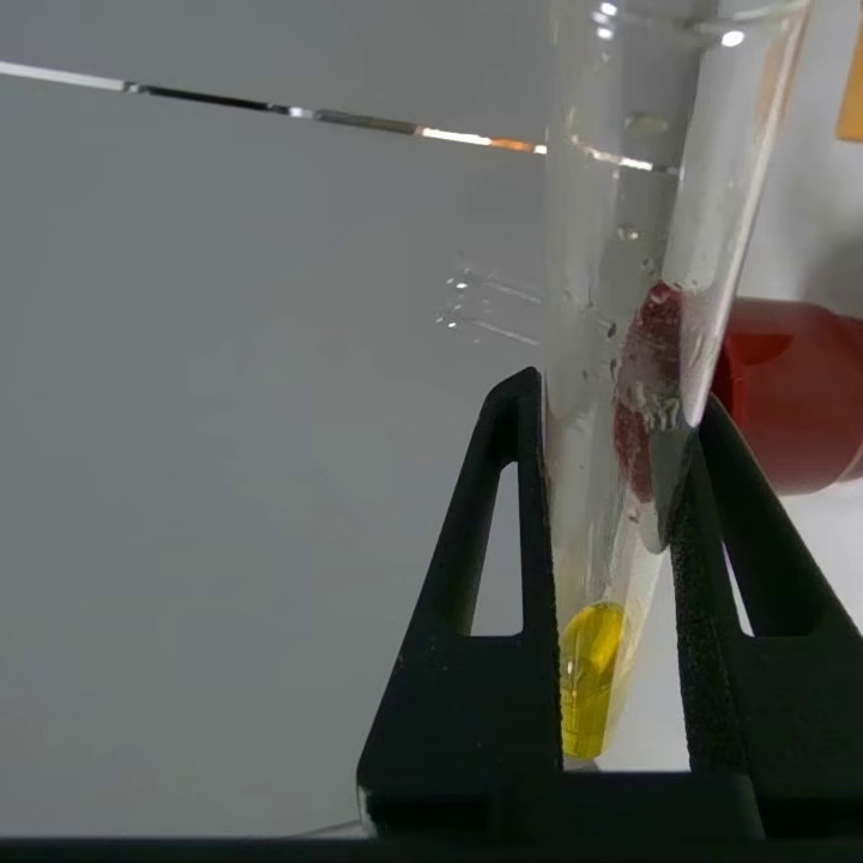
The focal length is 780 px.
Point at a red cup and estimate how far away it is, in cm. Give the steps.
Pixel: (809, 387)
Edge pixels: (802, 492), (815, 305)
Size in pixels = √((815 - 802)² + (492 - 305)²) = 187 px
True size ≈ 7.2 cm
Distance = focal length · true size / size in pixels = 780 · 7.2 / 187 = 30.0 cm
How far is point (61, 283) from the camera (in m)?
0.327
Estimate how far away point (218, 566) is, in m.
0.397
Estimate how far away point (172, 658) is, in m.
0.403
